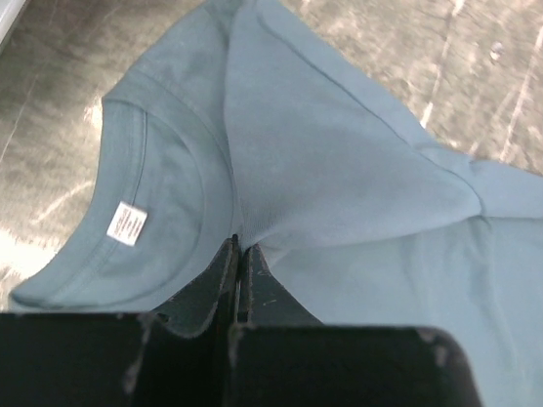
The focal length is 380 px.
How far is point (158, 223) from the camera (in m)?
0.278
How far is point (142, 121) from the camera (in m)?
0.268
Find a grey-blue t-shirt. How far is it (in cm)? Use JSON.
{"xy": [339, 162], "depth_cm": 29.1}
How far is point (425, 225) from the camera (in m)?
0.315
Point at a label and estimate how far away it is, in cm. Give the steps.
Pixel: (127, 223)
Edge pixels: (119, 240), (134, 207)
Size in pixels = √((134 - 119)² + (240 - 207)²) = 36 px
True size ≈ 2.6 cm
Depth = focal length · true size / size in pixels = 380 · 2.6 / 36 = 27.4 cm
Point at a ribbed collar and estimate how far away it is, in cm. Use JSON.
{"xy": [120, 170], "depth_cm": 26.6}
